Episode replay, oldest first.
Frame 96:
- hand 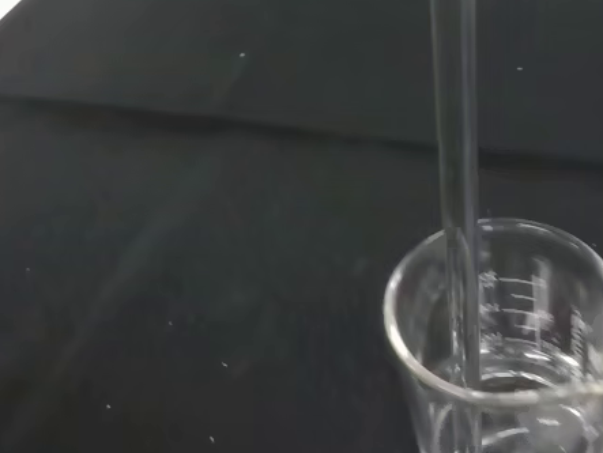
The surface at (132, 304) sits 407 mm from the camera.
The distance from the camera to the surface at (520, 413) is 243 mm.
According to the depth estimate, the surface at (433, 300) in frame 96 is 277 mm from the camera.
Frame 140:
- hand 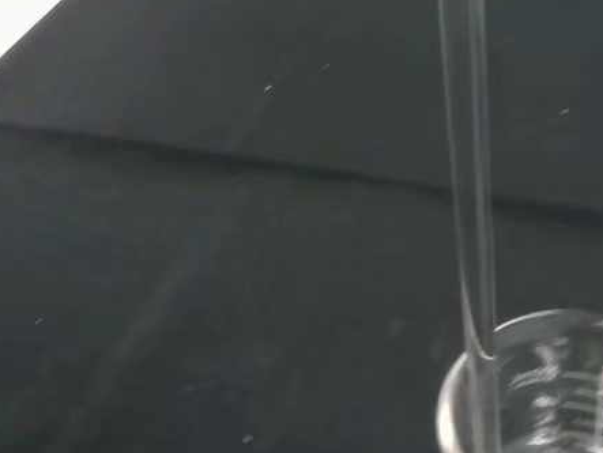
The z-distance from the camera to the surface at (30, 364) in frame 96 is 394 mm.
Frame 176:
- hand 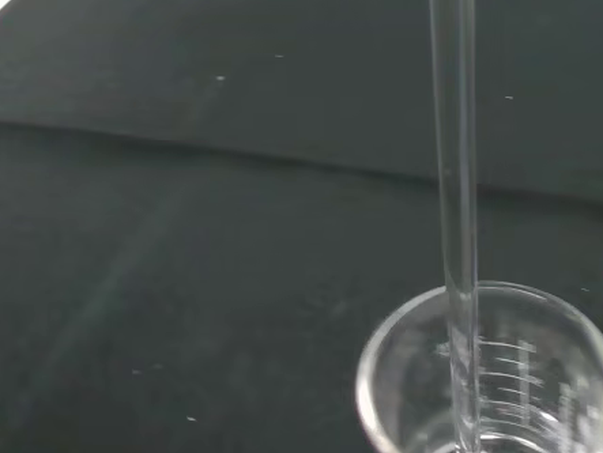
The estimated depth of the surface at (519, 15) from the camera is 504 mm.
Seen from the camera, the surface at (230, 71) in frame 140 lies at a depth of 536 mm.
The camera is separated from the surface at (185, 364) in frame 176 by 368 mm.
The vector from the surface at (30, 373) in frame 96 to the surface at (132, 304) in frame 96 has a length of 56 mm.
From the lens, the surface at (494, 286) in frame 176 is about 246 mm away.
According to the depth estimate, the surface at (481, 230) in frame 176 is 390 mm from the camera.
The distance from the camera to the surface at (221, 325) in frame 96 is 386 mm.
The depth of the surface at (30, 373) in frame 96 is 389 mm.
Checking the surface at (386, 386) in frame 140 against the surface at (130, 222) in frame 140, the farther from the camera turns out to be the surface at (130, 222) in frame 140.
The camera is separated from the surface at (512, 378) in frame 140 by 255 mm.
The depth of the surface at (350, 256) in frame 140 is 404 mm.
